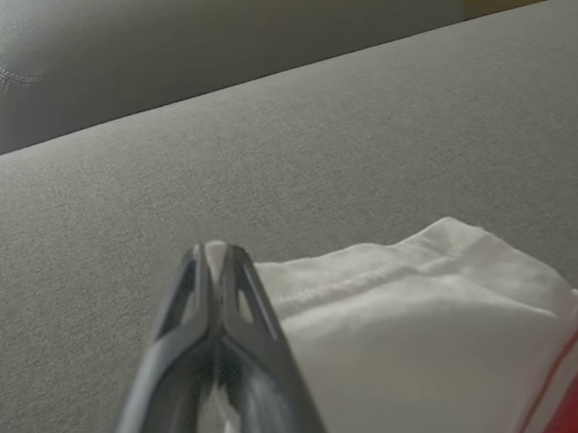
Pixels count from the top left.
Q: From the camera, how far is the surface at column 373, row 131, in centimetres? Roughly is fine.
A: 29 centimeters
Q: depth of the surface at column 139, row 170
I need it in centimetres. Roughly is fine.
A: 26 centimeters
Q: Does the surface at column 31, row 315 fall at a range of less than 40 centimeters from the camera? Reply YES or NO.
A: YES
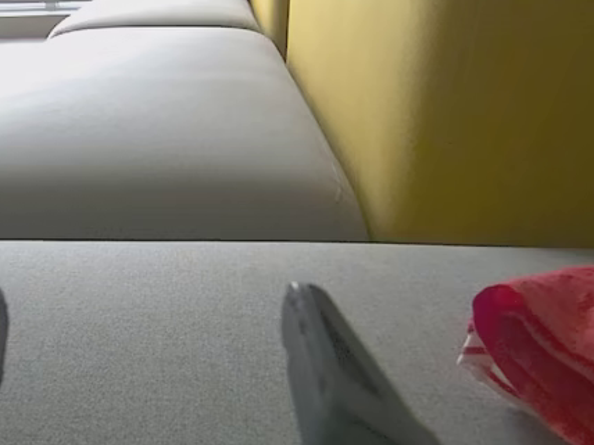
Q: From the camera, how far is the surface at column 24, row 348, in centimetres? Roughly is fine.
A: 35 centimeters
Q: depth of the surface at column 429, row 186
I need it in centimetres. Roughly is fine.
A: 67 centimeters
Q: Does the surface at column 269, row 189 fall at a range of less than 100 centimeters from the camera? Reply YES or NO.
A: YES
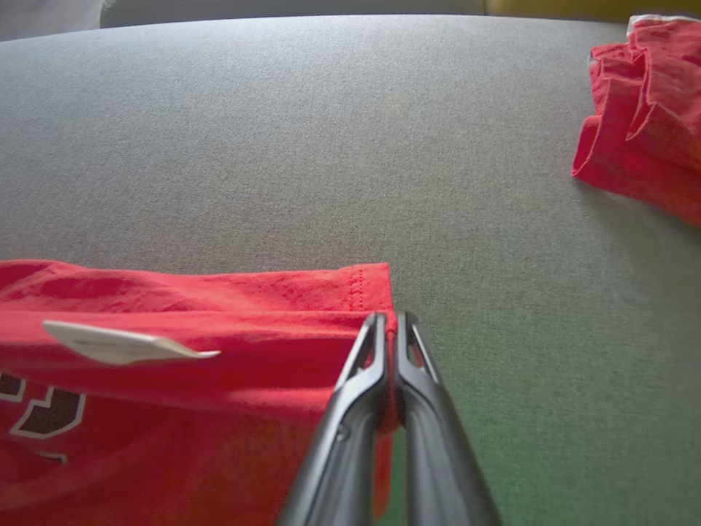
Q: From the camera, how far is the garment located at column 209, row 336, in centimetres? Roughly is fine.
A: 13 centimeters
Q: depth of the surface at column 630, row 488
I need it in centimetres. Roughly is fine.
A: 13 centimeters
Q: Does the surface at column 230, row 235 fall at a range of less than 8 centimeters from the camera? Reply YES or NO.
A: NO
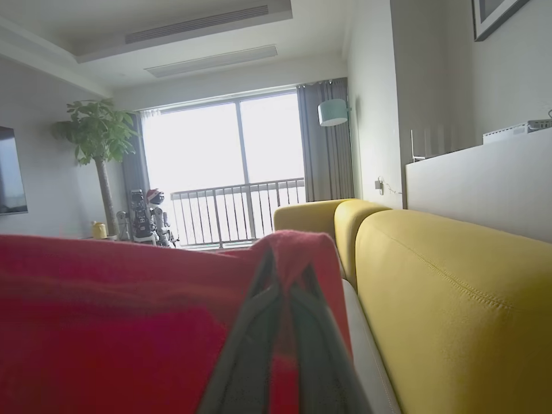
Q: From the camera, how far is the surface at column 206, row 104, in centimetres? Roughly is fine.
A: 356 centimeters
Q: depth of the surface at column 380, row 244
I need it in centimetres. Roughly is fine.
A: 92 centimeters
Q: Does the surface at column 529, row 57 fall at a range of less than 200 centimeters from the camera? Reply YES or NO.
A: YES
